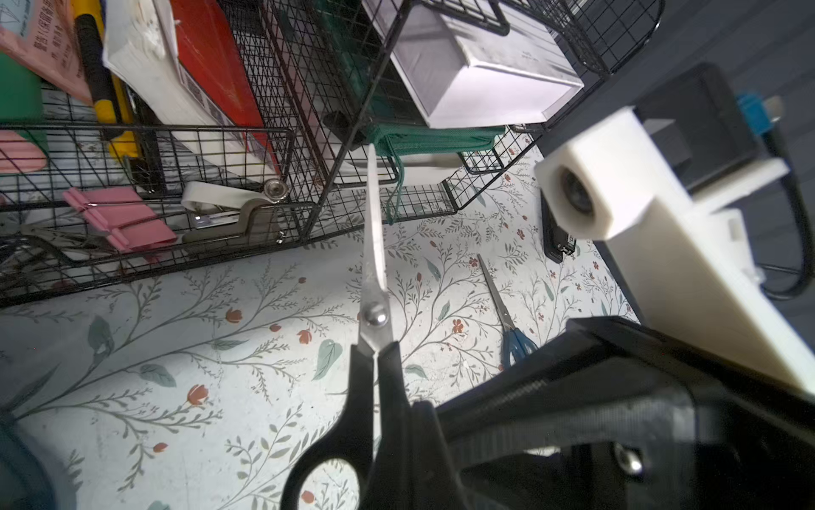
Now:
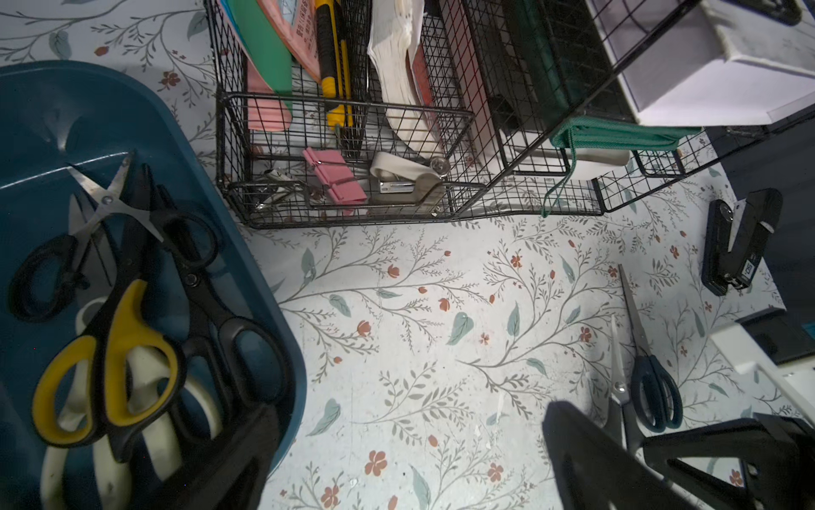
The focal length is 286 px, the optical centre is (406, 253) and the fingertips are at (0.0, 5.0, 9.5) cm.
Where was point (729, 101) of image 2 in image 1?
[503, 103]
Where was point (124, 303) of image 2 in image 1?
out of view
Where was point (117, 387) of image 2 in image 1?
out of view
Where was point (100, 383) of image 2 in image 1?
out of view
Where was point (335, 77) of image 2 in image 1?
[114, 99]
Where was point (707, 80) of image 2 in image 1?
[469, 85]
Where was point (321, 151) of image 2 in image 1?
[101, 191]
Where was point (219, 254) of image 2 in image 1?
out of view
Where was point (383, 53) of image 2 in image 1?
[129, 65]
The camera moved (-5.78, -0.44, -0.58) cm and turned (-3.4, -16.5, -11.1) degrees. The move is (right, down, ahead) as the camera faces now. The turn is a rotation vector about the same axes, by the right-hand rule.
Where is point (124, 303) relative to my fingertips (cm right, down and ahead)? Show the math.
In image 1: out of view, so can't triangulate
Depth: about 17.3 cm
Right of the camera: about -17.2 cm
Down from the camera: about 2.8 cm
Offset = (right, down, depth) - fingertips = (-17.2, 2.8, 17.3) - (0.0, 5.0, 9.5) = (-17.2, -2.2, 7.8) cm
Between the fingers? no
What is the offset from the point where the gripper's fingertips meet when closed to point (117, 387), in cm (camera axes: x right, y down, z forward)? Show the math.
In image 1: out of view, so can't triangulate
Depth: about 16.0 cm
Right of the camera: about -16.3 cm
Down from the camera: about 7.0 cm
Offset = (right, down, depth) - fingertips = (-16.3, 7.0, 16.0) - (0.0, 5.0, 9.5) = (-16.3, 2.0, 6.5) cm
Between the fingers? no
